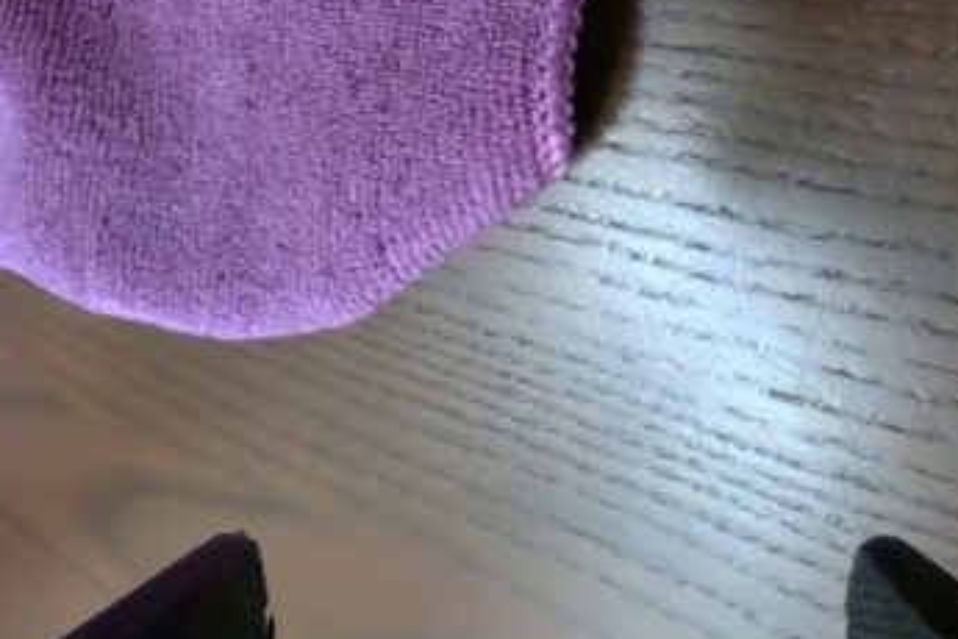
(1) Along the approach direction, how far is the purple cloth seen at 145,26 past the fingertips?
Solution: about 8.7 cm
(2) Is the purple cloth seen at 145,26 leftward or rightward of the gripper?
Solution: left
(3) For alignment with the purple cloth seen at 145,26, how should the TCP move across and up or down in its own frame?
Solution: 7.0 cm to the left and 4.6 cm up
